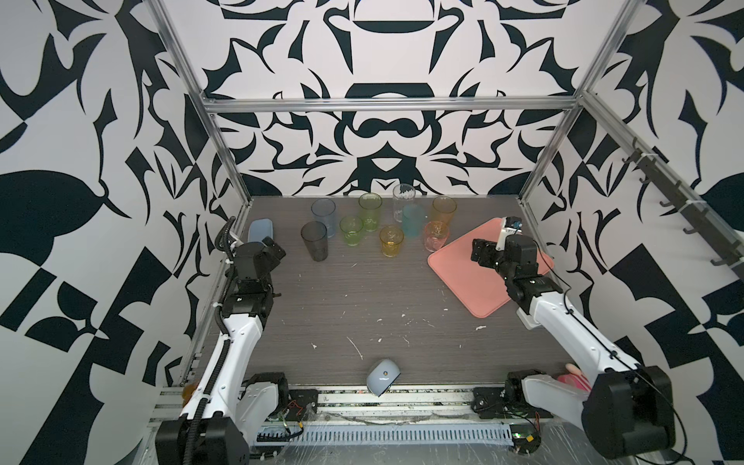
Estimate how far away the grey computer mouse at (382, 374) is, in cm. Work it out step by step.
Physical size ≈ 9.5 cm
Edges: (368, 388), (396, 360)
Size in the image = √((396 - 368)² + (388 - 360)²) = 40 px
Focal length ≈ 290 px
Depth = focal length · physical size / size in the image = 290 · 9.5 / 40 = 68.9 cm
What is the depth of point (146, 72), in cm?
73.6
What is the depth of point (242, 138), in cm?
106.5
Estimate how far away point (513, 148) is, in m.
1.12
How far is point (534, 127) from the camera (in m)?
1.05
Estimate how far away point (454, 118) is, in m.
1.02
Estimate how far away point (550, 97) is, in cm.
96.7
